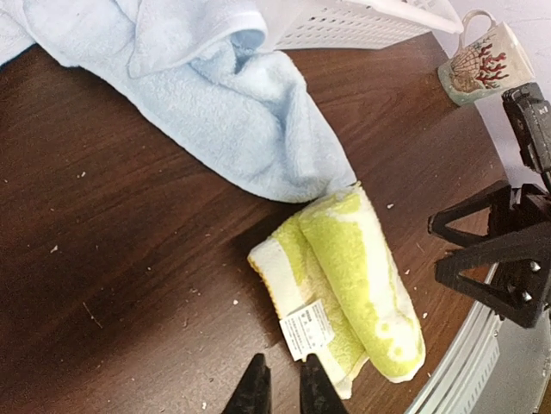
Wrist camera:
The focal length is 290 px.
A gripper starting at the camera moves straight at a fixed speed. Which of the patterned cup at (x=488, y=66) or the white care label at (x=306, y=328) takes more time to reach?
the patterned cup

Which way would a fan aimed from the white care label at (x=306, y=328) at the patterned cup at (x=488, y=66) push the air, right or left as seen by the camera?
right

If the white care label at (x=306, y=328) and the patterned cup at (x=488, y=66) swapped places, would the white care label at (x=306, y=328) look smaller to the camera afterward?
yes

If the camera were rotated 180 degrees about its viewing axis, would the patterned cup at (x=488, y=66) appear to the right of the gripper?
no

